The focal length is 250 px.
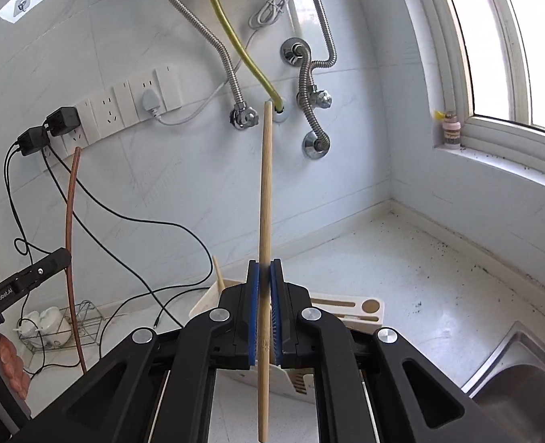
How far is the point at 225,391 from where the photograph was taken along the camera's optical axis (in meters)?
0.321

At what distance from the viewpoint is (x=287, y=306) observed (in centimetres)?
9.0

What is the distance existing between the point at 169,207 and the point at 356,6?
2.119 feet

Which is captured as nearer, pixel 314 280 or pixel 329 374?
pixel 329 374

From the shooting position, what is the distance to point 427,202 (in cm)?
52.0

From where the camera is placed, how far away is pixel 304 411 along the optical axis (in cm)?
27.0

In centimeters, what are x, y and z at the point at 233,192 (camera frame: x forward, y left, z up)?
(50.2, 8.0, 6.0)

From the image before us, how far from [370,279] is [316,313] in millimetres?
441

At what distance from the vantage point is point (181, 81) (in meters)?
0.375

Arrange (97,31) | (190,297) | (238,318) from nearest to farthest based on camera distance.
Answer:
(238,318) → (97,31) → (190,297)

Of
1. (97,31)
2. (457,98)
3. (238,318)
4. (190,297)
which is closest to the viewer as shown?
(238,318)

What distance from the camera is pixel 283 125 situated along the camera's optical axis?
0.476 meters

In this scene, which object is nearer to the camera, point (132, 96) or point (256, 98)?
point (132, 96)

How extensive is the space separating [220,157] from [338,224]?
1.114ft

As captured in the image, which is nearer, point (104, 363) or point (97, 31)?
point (104, 363)

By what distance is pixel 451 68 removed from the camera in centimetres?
34.3

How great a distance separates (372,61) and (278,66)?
0.820ft

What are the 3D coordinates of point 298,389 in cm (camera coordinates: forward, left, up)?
(26.5, -3.6, -21.8)

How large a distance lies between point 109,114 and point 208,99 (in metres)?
0.193

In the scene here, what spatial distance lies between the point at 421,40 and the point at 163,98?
52.7cm

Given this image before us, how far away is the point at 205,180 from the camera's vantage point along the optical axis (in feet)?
1.552

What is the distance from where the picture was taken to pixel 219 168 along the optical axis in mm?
473

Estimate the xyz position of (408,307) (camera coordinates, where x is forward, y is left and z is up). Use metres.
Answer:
(0.380, -0.247, -0.158)
